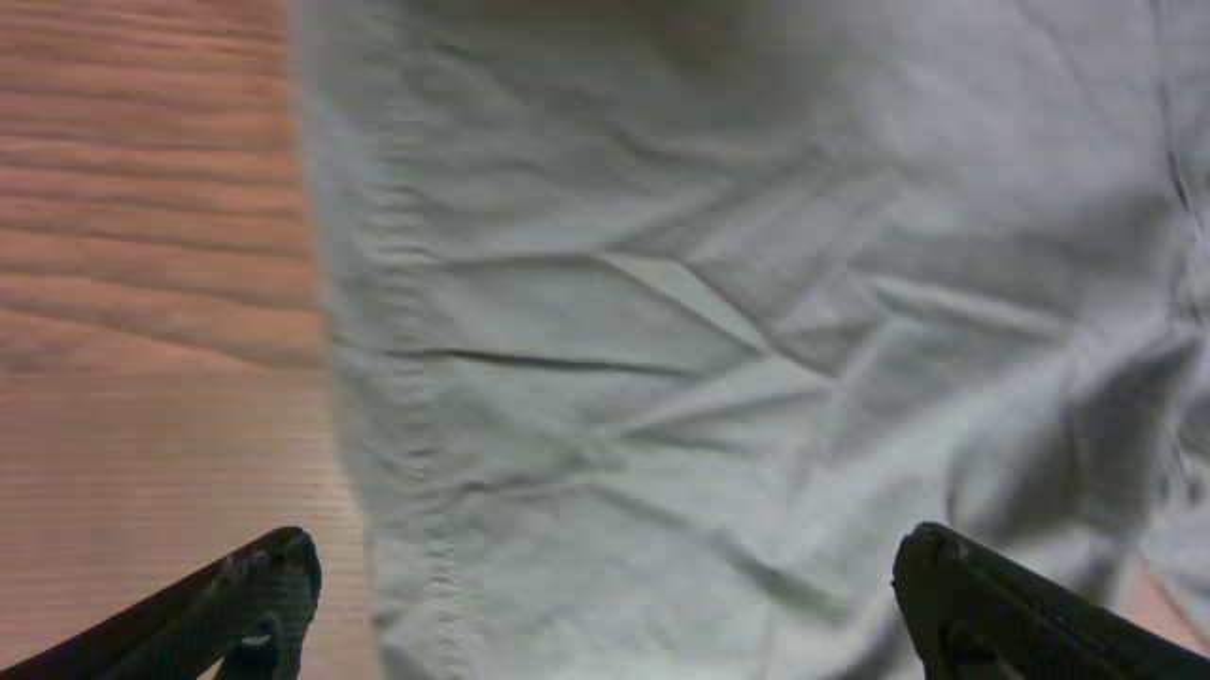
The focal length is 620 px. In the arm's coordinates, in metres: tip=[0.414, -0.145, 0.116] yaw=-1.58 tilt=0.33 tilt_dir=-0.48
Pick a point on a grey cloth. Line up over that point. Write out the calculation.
Grey cloth: at (762, 248)
Going straight down, the gripper lands at: (555, 380)
Gap right in the picture: about 0.074 m
Gap up in the picture: about 0.047 m
Picture right, in the arm's axes = (cos(yaw), sin(yaw)) = (cos(-1.58), sin(-1.58)) = (-0.009, -1.000)
Picture up, in the arm's axes = (-sin(yaw), cos(yaw)) = (1.000, -0.009)
Move = gap right * picture right + gap up * picture up = 0.074 * (-0.009, -1.000) + 0.047 * (1.000, -0.009) = (0.046, -0.074) m
Target = tip + move = (0.414, -0.145) + (0.046, -0.074) = (0.460, -0.219) m
Length of the move = sqrt(0.046^2 + (-0.074)^2) = 0.087 m
Already lined up (within 0.02 m)? 0.087 >= 0.02, so no
